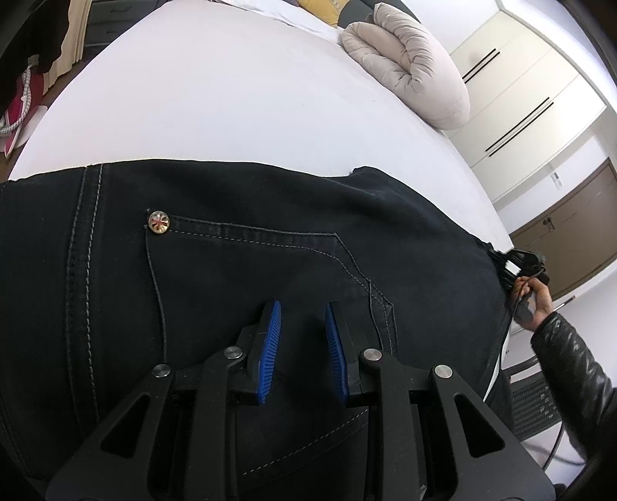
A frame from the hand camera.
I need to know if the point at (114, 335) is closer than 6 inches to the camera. Yes.
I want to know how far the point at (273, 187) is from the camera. 6.7 inches.
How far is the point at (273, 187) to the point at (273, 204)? 0.6 inches.
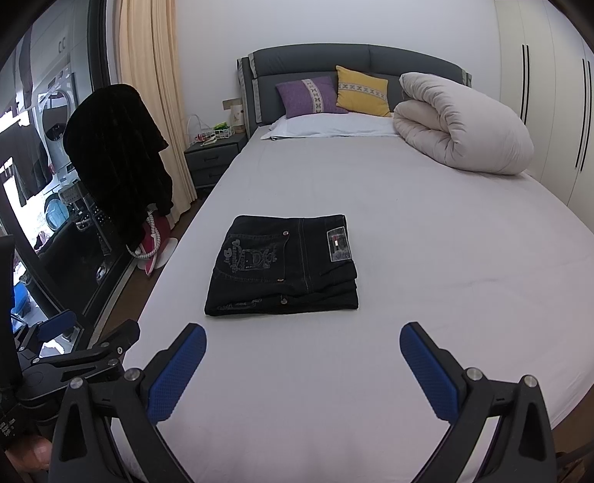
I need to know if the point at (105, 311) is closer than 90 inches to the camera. Yes.
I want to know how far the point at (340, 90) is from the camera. 57.9 inches.
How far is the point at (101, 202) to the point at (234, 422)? 51.4 inches.
